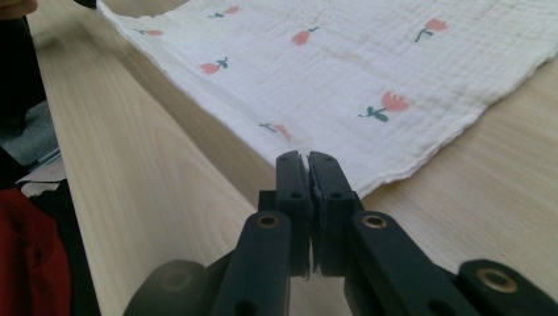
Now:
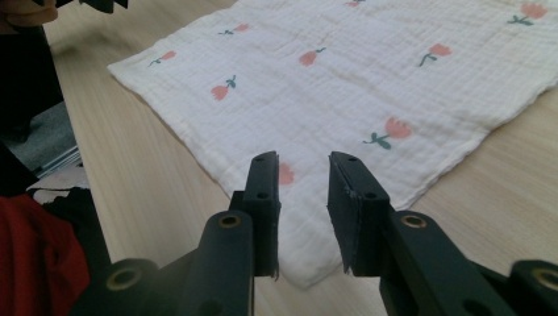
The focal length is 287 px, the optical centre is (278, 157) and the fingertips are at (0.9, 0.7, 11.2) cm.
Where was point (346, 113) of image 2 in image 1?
[341, 91]
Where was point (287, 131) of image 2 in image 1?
[281, 109]
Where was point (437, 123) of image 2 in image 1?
[435, 96]
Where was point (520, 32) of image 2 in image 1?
[517, 4]
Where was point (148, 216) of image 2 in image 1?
[126, 212]
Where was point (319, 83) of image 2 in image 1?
[313, 62]
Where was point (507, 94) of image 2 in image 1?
[505, 67]
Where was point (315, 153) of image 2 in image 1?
[309, 130]
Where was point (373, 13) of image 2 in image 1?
out of view
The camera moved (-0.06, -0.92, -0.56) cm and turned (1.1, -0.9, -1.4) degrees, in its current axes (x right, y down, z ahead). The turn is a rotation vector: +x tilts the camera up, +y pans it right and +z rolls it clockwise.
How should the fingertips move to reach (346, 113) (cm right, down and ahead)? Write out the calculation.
In image 1: (341, 91)
Lens distortion: small
Without the rotation = (341, 91) rotated by (-1.1, 0.9, 1.4) degrees = (347, 98)
Parallax in y = 98 - 113 = -15 px
Pixels from centre = 98 - 157 = -59 px
Depth = (focal length * move down - pixels from centre * move ahead) / parallax = (287 * (-0.92) - (-59) * (-0.56)) / (-15) = (-264.04 - 33.04) / (-15) = -297.08 / (-15) = 19.8 cm
Right of the camera = (x - centre x) * depth / focal length = (346 - 278) * 19.8 / 287 = 4.7 cm
Down from the camera = (y - centre y) * depth / focal length = (113 - 157) * 19.8 / 287 = -3.0 cm
From the fingertips = (right, down, depth) - fingertips = (4.7, -3.0, 19.8) - (0.9, 0.7, 11.2) = (3.8, -3.7, 8.6) cm
Between the fingers? no
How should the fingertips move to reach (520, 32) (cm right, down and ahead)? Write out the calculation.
In image 1: (517, 4)
Lens distortion: small
Without the rotation = (517, 4) rotated by (-1.1, 0.9, 1.4) degrees = (526, 15)
Parallax in y = 15 - 32 = -17 px
Pixels from centre = 15 - 157 = -142 px
Depth = (focal length * move down - pixels from centre * move ahead) / parallax = (287 * (-0.92) - (-142) * (-0.56)) / (-17) = (-264.04 - 79.52) / (-17) = -343.56 / (-17) = 20.2 cm
Right of the camera ~ 17.2 cm
Down from the camera ~ -8.9 cm
From the fingertips = (right, down, depth) - fingertips = (17.2, -8.9, 20.2) - (0.9, 0.7, 11.2) = (16.3, -9.6, 9.0) cm
Between the fingers? no
